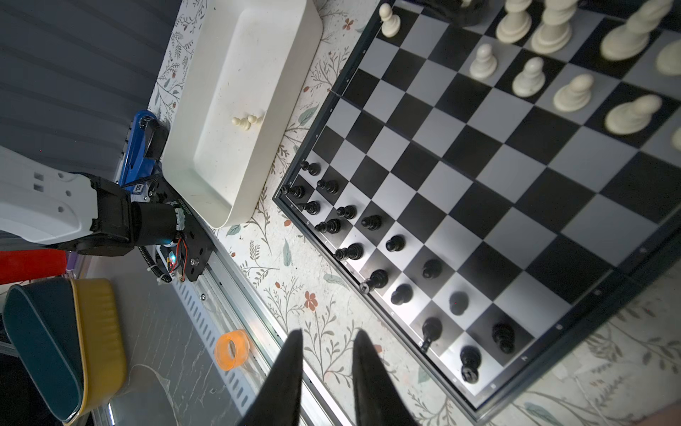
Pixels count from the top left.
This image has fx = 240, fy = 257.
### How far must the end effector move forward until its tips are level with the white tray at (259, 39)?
32.6 centimeters.

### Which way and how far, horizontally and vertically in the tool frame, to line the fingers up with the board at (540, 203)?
Right: 13.5 centimeters / up: 2.2 centimeters.

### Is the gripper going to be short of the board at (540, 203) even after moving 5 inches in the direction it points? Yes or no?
No.

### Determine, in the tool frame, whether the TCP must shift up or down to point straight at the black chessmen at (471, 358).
Down.

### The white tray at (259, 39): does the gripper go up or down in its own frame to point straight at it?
Up.

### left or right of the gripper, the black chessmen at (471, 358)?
Right.

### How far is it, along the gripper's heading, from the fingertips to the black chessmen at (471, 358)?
3.6 centimeters.

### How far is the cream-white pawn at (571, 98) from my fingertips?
18.4 centimeters.

